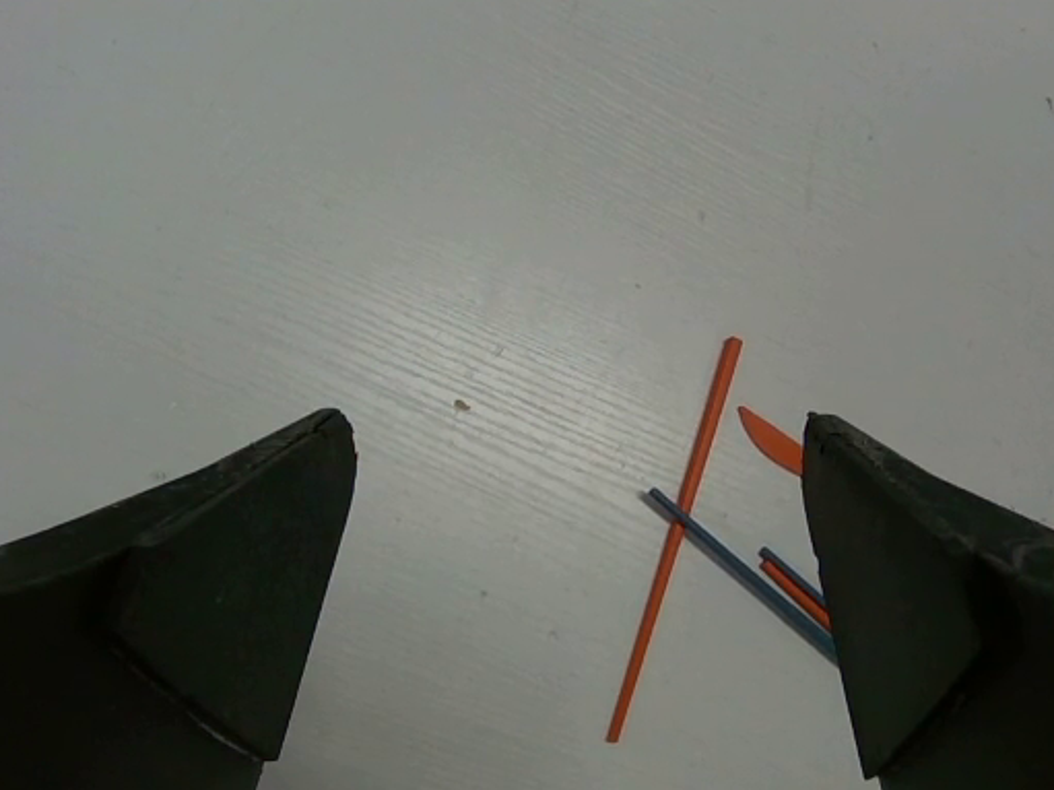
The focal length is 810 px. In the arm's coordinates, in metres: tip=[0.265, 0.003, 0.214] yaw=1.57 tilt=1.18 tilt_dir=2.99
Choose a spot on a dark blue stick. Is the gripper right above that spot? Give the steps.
Dark blue stick: at (712, 547)
Spot straight below the gripper: (432, 505)
Error right in the image ≈ 0.125 m
Error up in the image ≈ -0.017 m
Image right, in the arm's axes = (cos(yaw), sin(yaw)) = (cos(1.57), sin(1.57)) = (0.001, 1.000)
Image up, in the arm's axes = (-sin(yaw), cos(yaw)) = (-1.000, 0.001)
Move = error right × image right + error up × image up = 0.125 × (0.001, 1.000) + (-0.017) × (-1.000, 0.001) = (0.017, 0.125) m
Goal = tip + move = (0.265, 0.003) + (0.017, 0.125) = (0.282, 0.128) m
Length of the move = √(0.017² + 0.125²) = 0.126 m
Lined up (within 0.02 m)? 0.126 ≥ 0.02, so no
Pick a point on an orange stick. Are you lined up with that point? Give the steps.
Orange stick: at (731, 351)
Spot straight below the gripper: (432, 505)
Error right in the image ≈ 0.137 m
Error up in the image ≈ 0.076 m
Image right, in the arm's axes = (cos(yaw), sin(yaw)) = (cos(1.57), sin(1.57)) = (0.001, 1.000)
Image up, in the arm's axes = (-sin(yaw), cos(yaw)) = (-1.000, 0.001)
Move = error right × image right + error up × image up = 0.137 × (0.001, 1.000) + 0.076 × (-1.000, 0.001) = (-0.076, 0.137) m
Goal = tip + move = (0.265, 0.003) + (-0.076, 0.137) = (0.189, 0.140) m
Length of the move = √((-0.076)² + 0.137²) = 0.157 m
Lined up (within 0.02 m)? 0.157 ≥ 0.02, so no
